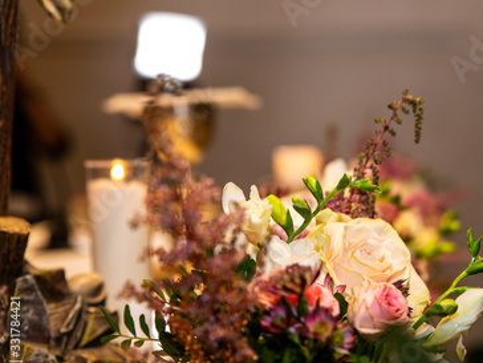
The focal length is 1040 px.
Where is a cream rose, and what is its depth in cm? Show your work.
Pixel: (369, 257)
Edge pixels: (317, 229), (429, 294)
Apparent size = √((429 − 317)² + (294 − 229)²) = 129 px
Actual size ≈ 8.7 cm
Distance from the camera = focal length × actual size ÷ apparent size = 1040 × 8.7 ÷ 129 = 70.1 cm
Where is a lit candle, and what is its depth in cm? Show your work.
Pixel: (116, 228)
Edge pixels: (113, 160), (125, 330)
Apparent size = √((125 − 113)² + (330 − 160)²) = 170 px
Actual size ≈ 17.6 cm
Distance from the camera = focal length × actual size ÷ apparent size = 1040 × 17.6 ÷ 170 = 107.7 cm
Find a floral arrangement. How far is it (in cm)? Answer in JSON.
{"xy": [288, 298], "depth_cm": 65.8}
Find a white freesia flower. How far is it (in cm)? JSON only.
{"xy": [459, 317], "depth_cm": 69.6}
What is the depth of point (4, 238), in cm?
78.1
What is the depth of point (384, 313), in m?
0.660
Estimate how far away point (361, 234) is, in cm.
71.0
